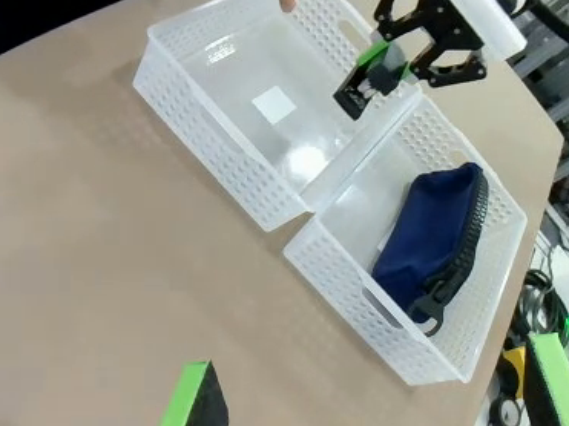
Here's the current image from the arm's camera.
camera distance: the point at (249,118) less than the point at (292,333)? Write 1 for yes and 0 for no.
0
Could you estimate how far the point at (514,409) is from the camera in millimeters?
787 millimetres.
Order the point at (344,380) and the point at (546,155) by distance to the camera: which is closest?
The point at (344,380).
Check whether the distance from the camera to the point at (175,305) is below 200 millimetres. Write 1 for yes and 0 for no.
0
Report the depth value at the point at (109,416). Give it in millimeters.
372 millimetres.
